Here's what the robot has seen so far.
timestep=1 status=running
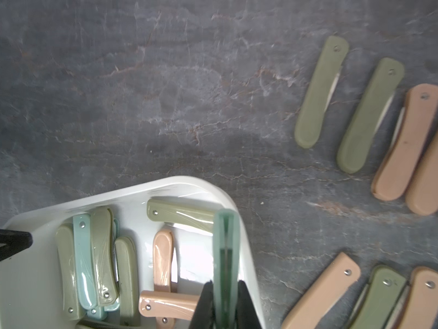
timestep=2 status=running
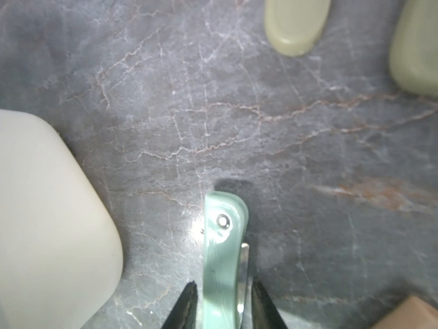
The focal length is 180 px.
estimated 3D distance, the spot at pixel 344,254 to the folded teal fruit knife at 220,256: 0.05 m
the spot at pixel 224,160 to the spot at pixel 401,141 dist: 0.07 m
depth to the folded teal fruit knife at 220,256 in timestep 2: 0.09 m
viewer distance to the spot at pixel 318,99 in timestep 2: 0.07 m
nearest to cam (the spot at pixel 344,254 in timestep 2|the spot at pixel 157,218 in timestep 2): The spot at pixel 344,254 in timestep 2
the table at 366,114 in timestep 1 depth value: 0.16 m
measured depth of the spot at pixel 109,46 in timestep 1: 0.23 m
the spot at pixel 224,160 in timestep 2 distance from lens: 0.09 m
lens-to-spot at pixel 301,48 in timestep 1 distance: 0.18 m
